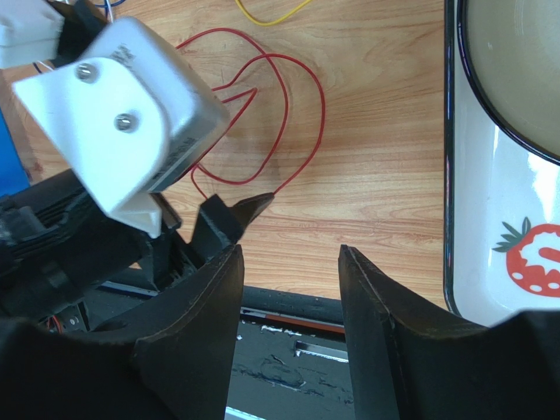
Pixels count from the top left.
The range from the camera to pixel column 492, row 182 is 8 inches.
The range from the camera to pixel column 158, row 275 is 8 inches.
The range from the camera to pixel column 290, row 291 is 13 inches.
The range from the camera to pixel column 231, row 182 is 12 inches.
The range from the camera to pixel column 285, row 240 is 12 inches.
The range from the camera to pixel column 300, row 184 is 11 inches.
